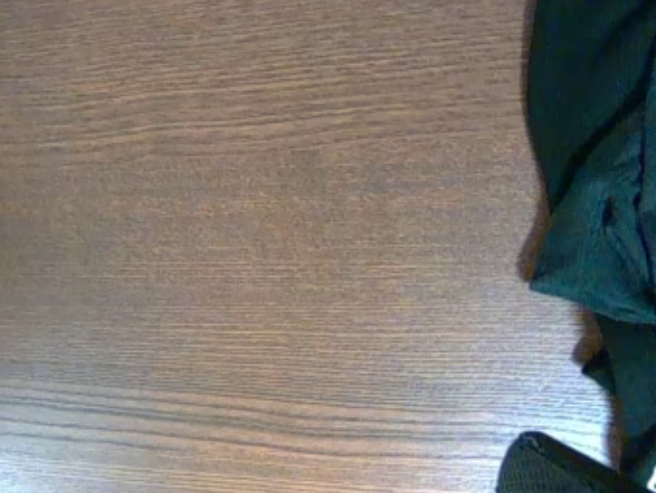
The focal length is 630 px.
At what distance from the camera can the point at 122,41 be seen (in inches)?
13.12

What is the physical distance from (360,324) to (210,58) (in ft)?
0.537

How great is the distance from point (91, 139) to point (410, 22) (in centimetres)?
18.4

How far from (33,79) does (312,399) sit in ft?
0.800

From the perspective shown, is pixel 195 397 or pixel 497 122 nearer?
pixel 497 122

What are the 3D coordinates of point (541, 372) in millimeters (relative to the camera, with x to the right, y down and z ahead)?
(104, 63, 337)

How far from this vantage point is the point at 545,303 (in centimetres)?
33.4

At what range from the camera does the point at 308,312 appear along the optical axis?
1.126ft

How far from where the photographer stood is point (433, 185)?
0.331 m

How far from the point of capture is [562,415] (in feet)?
1.113

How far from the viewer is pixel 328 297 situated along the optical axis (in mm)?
342

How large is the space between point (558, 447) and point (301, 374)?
0.264 meters

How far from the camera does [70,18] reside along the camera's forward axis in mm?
334

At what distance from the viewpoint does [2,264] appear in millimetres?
355

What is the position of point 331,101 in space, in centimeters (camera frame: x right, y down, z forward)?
(0.1, -7.6, 32.9)

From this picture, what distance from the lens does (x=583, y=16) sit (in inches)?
12.12

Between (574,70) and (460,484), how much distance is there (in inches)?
8.42

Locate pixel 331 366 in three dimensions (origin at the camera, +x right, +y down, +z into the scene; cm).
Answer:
(0.1, 6.5, 34.6)

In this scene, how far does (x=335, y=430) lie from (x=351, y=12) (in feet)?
0.726

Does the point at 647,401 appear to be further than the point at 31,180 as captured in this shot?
No

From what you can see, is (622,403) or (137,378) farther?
(137,378)
